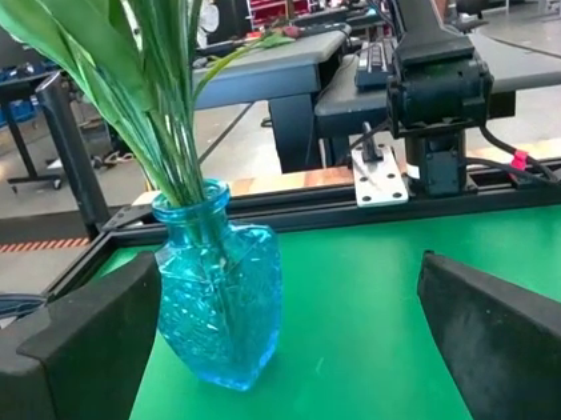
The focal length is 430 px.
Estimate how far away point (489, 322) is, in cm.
7.9
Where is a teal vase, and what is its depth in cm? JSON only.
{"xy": [219, 254], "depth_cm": 23.9}
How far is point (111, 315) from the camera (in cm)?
7.7
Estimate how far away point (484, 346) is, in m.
0.081
